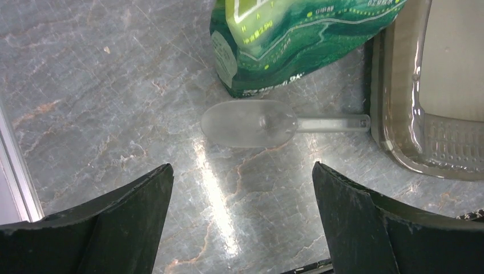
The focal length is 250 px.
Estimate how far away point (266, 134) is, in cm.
35.0
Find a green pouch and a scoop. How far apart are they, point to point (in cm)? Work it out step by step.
Green pouch: at (279, 38), depth ~ 20.8 cm
Scoop: at (242, 123), depth ~ 34.5 cm
Offset in the image plane ~ 7.2 cm
Depth offset = 34.5 - 20.8 = 13.7 cm
Straight-line distance = sqrt(offset in the image plane**2 + depth offset**2) = sqrt(7.2**2 + 13.7**2) = 15.5 cm
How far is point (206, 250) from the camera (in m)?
0.354
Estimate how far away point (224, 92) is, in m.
0.344
